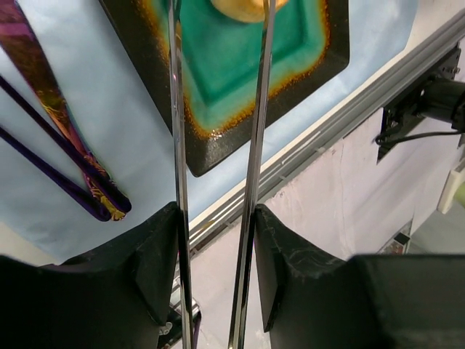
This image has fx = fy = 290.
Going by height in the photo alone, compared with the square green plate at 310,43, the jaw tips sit lower.
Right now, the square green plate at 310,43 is 208 millimetres from the gripper tips.
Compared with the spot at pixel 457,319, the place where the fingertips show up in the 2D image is higher.
